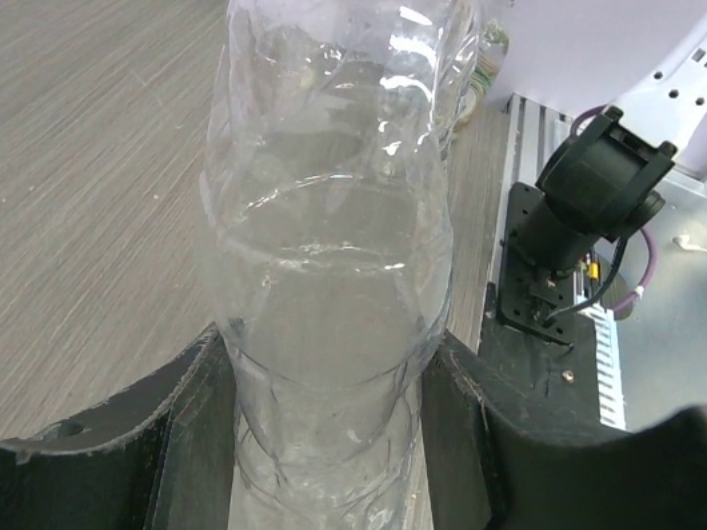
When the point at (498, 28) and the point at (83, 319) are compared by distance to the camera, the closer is the point at (83, 319).
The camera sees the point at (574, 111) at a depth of 72.6 centimeters.
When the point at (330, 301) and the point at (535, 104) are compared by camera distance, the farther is the point at (535, 104).
